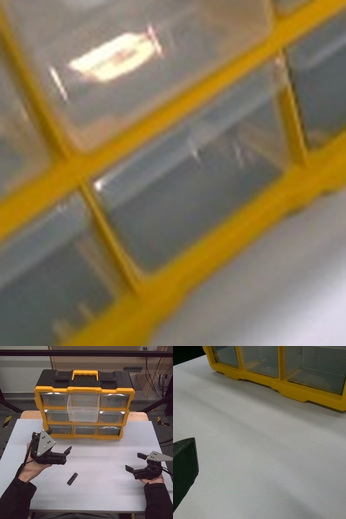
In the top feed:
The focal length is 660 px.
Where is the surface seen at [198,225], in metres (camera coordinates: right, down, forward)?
(0.014, 0.028, 0.358)

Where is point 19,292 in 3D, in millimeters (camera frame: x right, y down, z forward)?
(-70, 55, 308)

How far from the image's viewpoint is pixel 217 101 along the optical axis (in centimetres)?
31.5

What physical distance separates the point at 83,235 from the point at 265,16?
135 mm

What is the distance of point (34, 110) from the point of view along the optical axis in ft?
0.879

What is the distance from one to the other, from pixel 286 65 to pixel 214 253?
0.352ft

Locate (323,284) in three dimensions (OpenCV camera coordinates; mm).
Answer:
(79, 58, 351)

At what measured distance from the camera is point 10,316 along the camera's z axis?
31.2 cm

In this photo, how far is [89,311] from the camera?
0.339 meters

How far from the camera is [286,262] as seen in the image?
1.206 ft

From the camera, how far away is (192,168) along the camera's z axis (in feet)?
1.107

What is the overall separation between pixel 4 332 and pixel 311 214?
18.3 centimetres

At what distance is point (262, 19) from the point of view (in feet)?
1.020

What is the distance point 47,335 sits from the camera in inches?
13.04

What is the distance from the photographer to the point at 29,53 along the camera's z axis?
254 mm
